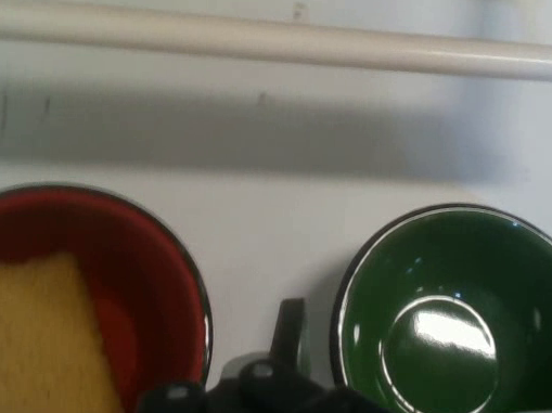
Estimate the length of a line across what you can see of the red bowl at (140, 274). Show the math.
Real span ≈ 13.0 cm
Edges: (21, 187), (201, 382)
Apparent span = sqrt((201 - 21)^2 + (382 - 187)^2) = 265 px
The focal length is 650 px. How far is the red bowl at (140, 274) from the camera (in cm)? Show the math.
Depth = focal length * real span / apparent span = 650 * 13.0 / 265 = 31.9 cm
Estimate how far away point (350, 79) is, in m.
0.460
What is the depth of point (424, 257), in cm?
38.6
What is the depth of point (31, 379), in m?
0.319
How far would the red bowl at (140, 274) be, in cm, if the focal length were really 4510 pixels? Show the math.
Depth = focal length * real span / apparent span = 4510 * 13.0 / 265 = 221.2 cm
